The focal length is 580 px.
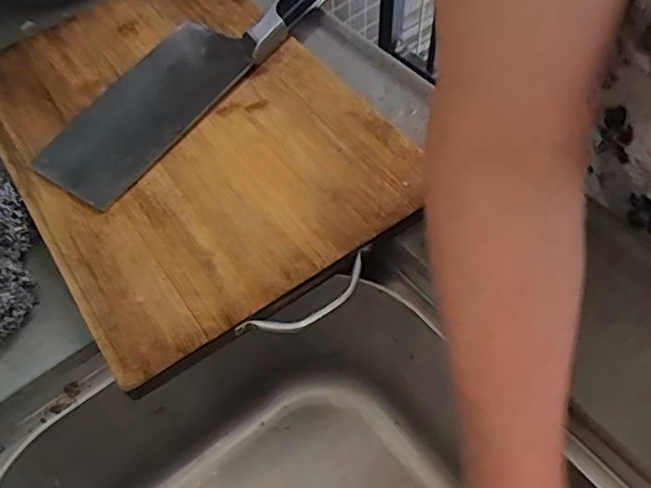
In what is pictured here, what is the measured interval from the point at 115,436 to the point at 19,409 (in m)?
0.098

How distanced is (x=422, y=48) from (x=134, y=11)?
1.011 metres

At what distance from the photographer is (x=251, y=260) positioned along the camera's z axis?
375 millimetres

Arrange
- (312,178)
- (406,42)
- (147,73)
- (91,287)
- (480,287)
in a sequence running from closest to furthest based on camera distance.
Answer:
(480,287) → (91,287) → (312,178) → (147,73) → (406,42)

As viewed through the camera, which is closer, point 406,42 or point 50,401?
point 50,401

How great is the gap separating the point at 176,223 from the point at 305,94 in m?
0.150

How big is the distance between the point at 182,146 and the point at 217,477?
30.0 cm

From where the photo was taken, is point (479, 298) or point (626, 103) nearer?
point (479, 298)

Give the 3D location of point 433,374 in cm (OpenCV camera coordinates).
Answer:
(8.0, 9.9, 44.3)

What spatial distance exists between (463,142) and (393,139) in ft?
0.469

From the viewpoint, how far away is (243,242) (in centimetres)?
38.4

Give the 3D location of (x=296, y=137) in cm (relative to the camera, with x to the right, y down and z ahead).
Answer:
(-2.3, -7.9, 43.4)

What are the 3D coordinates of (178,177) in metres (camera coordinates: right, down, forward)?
(-0.109, -0.049, 0.418)

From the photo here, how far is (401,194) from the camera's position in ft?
1.298

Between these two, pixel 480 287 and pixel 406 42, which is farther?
pixel 406 42

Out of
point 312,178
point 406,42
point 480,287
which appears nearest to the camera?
point 480,287

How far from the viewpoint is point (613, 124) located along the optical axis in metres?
0.341

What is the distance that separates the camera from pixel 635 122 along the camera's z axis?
1.053 feet

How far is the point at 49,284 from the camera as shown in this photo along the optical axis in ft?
1.267

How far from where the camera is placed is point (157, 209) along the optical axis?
0.401 m

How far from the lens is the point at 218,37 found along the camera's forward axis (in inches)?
19.24

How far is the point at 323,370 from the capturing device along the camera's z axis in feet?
1.797

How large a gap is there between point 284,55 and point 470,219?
0.267 m
